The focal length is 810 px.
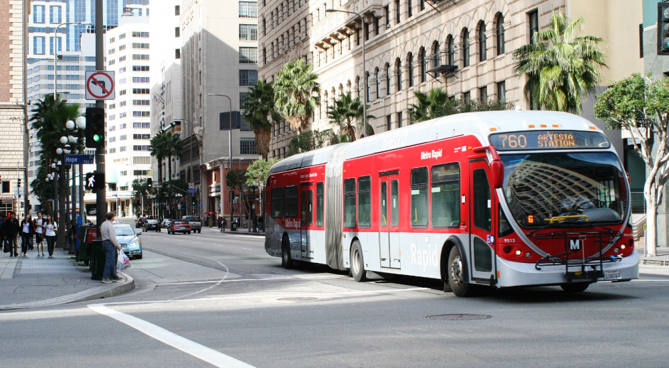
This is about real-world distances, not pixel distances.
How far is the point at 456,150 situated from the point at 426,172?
1.37 metres

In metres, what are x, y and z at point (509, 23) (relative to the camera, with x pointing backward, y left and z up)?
(-40.31, -8.66, 7.93)

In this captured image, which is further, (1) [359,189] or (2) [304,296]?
(1) [359,189]

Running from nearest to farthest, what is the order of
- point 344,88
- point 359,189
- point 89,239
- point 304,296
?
point 304,296 → point 359,189 → point 89,239 → point 344,88

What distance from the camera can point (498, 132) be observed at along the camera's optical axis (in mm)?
13797

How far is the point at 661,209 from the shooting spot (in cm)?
3281

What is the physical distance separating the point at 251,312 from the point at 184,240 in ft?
133

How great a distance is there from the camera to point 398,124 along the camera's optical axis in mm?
53469

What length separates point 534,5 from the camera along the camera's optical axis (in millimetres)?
38469

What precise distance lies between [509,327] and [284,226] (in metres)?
14.7

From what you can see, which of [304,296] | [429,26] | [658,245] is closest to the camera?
[304,296]

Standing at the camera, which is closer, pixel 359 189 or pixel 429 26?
pixel 359 189

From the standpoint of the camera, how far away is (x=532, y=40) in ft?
128

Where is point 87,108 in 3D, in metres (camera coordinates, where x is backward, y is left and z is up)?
(-20.84, 6.31, 1.93)

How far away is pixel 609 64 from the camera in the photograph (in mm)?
37031

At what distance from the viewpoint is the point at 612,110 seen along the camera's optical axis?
27.0 meters

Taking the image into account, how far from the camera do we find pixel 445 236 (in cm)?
1517

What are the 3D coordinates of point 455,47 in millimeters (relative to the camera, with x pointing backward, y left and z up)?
(-45750, -6824, 7689)

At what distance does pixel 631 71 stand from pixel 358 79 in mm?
26348

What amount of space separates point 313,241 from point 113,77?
23.2 feet

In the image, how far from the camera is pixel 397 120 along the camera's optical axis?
5338 cm

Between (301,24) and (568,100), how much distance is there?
48018 millimetres
